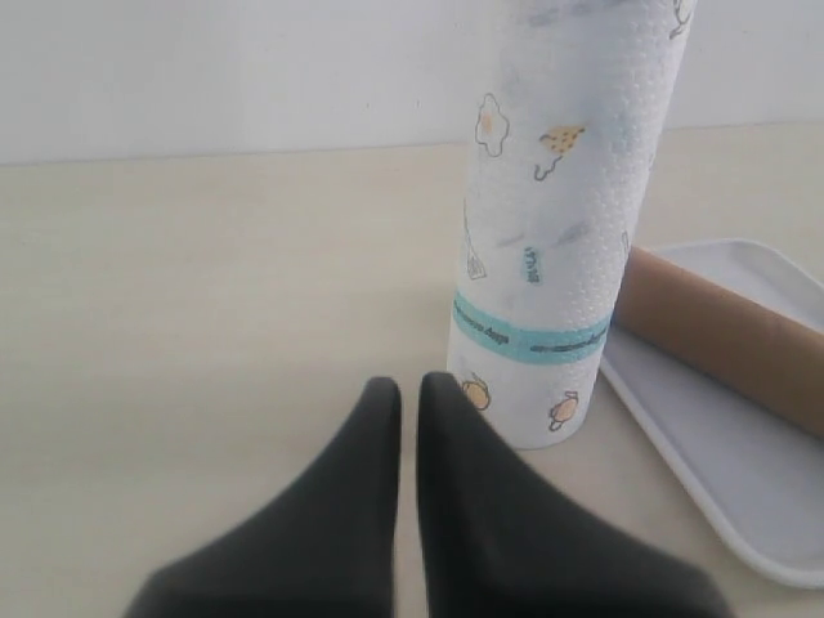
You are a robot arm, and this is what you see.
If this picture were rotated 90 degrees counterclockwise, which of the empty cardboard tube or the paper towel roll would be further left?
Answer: The paper towel roll.
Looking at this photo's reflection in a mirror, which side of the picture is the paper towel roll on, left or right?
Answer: Left.
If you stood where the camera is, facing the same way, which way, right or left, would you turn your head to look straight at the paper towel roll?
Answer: Right.
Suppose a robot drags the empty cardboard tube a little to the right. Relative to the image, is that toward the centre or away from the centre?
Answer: Away from the centre.
